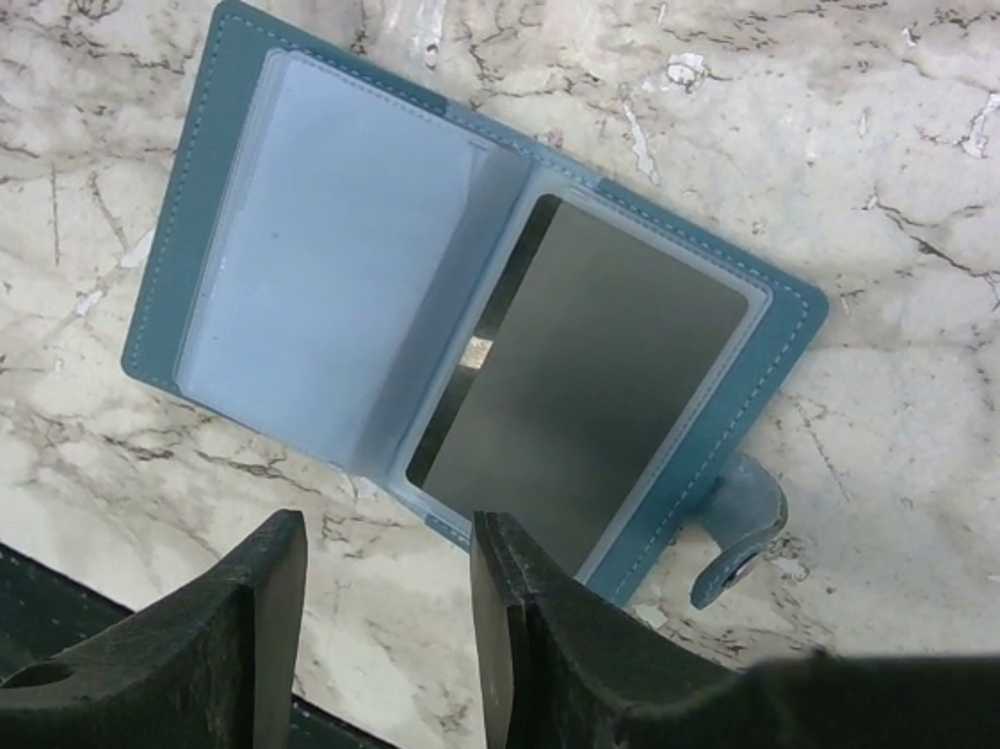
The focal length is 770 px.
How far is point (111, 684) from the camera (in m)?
0.07
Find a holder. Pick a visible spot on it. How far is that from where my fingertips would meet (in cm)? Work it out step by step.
Where the fingertips would meet: at (390, 527), depth: about 14.9 cm
Holder: at (342, 267), depth: about 19.4 cm
Ahead = object depth - fingertip depth = 19.4 - 14.9 = 4.5 cm
Right of the fingertips: about -1.4 cm
Down from the fingertips: about -6.0 cm
Total distance = sqrt(ahead^2 + right^2 + down^2) = sqrt(4.5^2 + (-1.4)^2 + (-6.0)^2) = 7.6 cm
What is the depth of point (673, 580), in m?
0.20
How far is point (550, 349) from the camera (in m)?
0.19
